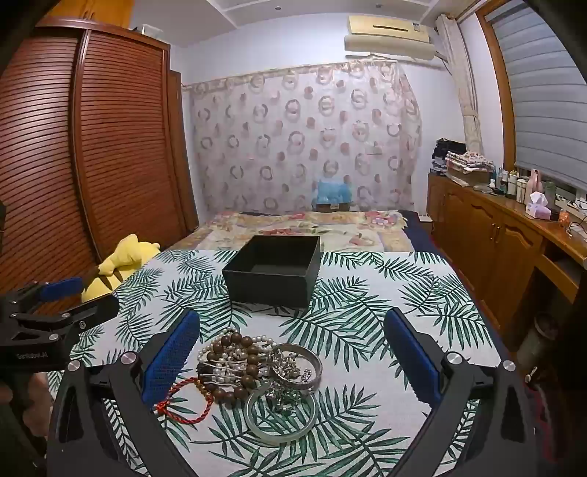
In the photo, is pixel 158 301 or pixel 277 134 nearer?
pixel 158 301

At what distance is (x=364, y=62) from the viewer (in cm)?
151.1

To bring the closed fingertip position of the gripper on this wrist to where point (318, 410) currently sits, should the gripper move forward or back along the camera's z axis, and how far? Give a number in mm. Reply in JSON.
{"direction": "forward", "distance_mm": 47}

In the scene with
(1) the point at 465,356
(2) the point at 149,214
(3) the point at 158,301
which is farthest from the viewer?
(2) the point at 149,214

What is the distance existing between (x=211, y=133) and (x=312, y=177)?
1.16m

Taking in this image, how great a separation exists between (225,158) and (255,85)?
0.83 m

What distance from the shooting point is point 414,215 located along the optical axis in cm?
136.8

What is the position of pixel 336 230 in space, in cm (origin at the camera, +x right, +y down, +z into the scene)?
(25.7, -10.2, 130.1)

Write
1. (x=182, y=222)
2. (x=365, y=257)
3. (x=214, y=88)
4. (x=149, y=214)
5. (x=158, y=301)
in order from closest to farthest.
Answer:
(x=158, y=301) < (x=365, y=257) < (x=149, y=214) < (x=182, y=222) < (x=214, y=88)

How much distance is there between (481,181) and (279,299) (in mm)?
1748

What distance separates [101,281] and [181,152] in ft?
6.23

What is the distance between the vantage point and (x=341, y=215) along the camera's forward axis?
1.47 meters

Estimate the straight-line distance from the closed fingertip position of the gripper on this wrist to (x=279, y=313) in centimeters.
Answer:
19.2

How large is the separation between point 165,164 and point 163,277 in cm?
111.4

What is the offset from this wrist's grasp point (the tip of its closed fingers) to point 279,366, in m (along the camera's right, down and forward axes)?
(-0.014, 0.084, 0.078)

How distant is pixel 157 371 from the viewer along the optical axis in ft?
0.21

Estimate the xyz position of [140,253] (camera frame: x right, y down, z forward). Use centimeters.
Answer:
(-55.4, 2.0, 69.3)

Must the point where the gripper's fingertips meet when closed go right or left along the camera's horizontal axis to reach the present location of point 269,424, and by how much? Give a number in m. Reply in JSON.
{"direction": "left", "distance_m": 0.023}

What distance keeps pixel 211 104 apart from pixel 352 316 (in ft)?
7.98

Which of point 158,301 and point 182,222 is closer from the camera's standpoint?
point 158,301

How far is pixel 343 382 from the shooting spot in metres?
0.20

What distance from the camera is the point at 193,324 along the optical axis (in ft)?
0.33

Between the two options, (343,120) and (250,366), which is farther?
(343,120)

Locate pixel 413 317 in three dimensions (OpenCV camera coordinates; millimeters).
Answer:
(166, 95, 267)

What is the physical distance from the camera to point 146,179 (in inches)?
41.47

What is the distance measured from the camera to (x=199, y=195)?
2.37 meters

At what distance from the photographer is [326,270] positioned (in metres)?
0.40
